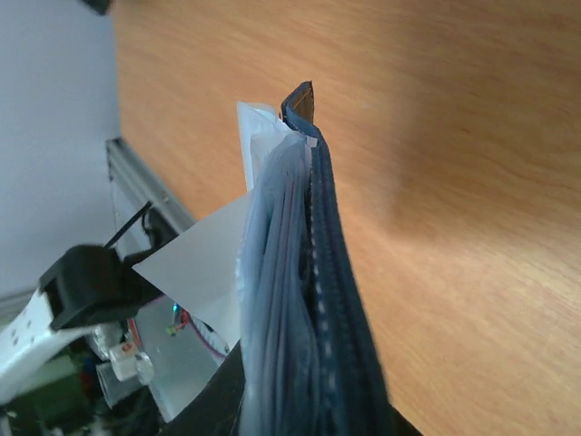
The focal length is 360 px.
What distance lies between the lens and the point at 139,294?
1.358 ft

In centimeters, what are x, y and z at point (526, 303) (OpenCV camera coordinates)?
(10.6, 3.9, 15.7)

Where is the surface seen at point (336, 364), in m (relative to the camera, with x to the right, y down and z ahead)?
(0.007, 0.023, 0.054)

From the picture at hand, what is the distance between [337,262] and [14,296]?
0.84 meters

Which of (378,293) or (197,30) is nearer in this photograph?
(378,293)

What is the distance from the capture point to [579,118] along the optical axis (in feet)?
0.42

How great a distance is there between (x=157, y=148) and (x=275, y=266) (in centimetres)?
44.0

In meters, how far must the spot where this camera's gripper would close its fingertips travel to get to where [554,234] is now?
0.12

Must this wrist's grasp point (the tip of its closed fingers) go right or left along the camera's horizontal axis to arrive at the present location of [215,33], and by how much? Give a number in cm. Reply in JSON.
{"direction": "left", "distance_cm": 6.1}

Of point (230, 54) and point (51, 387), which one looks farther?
point (51, 387)

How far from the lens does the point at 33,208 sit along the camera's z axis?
0.63 metres

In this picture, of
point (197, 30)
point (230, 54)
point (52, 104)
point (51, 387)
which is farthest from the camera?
point (51, 387)

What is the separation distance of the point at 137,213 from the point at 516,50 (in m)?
0.46

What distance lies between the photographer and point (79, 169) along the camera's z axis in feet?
2.11

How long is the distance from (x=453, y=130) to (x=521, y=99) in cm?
3.0

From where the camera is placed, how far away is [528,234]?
14.9 centimetres

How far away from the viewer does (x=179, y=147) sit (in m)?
0.41

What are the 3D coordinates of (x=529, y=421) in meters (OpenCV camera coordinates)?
(0.115, 0.097, 0.167)

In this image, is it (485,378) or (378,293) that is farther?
(378,293)

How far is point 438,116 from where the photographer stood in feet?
0.55

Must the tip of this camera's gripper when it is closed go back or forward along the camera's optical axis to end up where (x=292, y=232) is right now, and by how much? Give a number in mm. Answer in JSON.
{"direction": "back", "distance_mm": 23}

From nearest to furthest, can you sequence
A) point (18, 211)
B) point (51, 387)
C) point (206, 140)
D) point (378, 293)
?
point (378, 293)
point (206, 140)
point (18, 211)
point (51, 387)

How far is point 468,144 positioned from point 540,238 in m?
0.05

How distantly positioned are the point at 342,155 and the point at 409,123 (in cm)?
5.0

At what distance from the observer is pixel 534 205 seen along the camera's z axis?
0.14 metres

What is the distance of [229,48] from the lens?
287 millimetres

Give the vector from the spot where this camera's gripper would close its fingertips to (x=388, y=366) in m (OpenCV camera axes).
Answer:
(0.065, 0.064, 0.136)
